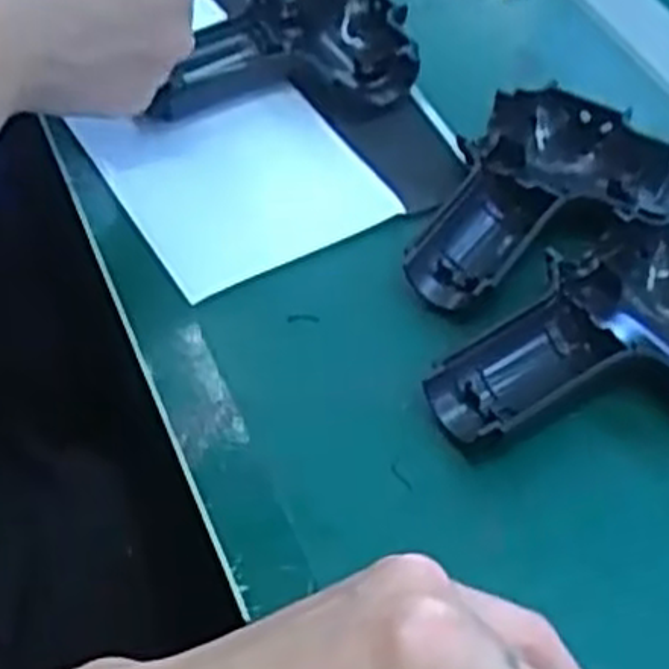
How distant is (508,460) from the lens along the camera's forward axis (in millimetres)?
399

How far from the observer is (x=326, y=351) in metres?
0.448

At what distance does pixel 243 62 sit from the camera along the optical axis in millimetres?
571

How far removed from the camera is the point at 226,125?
549 mm

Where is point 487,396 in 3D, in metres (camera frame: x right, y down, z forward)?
(0.060, 0.024, 0.408)

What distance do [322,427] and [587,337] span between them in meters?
0.115

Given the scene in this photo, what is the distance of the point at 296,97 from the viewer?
55.7cm

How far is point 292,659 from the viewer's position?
25.1 centimetres

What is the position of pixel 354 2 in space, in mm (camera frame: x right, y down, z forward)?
(13, -175, 589)

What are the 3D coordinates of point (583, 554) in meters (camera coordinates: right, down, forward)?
(0.091, 0.080, 0.373)

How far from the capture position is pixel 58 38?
1.493ft

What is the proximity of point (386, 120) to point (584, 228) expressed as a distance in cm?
13.5

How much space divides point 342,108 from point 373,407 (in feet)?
0.630

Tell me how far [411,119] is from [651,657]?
306 millimetres

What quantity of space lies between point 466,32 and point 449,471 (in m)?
0.331

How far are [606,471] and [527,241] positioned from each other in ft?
0.384

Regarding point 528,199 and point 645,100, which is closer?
point 528,199

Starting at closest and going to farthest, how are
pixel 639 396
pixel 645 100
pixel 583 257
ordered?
1. pixel 639 396
2. pixel 583 257
3. pixel 645 100

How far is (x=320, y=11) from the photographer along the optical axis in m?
0.593

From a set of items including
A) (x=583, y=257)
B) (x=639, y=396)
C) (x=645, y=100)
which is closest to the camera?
(x=639, y=396)

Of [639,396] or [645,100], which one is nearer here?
[639,396]

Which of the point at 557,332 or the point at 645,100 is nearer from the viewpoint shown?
the point at 557,332

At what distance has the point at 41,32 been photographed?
449 millimetres
